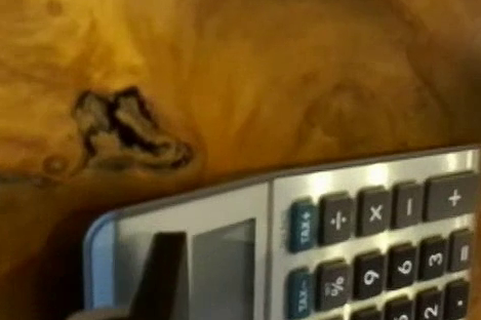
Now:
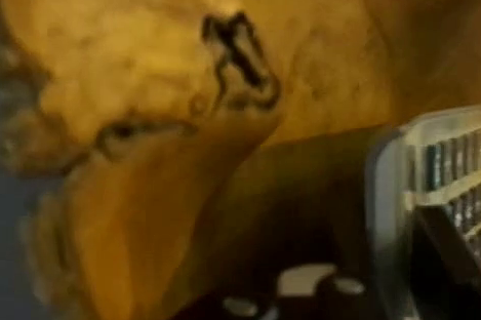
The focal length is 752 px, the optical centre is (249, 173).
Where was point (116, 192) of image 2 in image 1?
moved
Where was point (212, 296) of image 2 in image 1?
on the gripper
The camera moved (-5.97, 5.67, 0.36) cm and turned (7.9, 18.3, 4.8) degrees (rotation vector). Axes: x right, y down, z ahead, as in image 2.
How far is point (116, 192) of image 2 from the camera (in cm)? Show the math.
In image 1: it moved, so can't triangulate
Depth by eye ≈ 13.6 cm
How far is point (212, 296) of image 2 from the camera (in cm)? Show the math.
In image 1: it moves with the camera, so can't triangulate
Depth by eye ≈ 12.4 cm
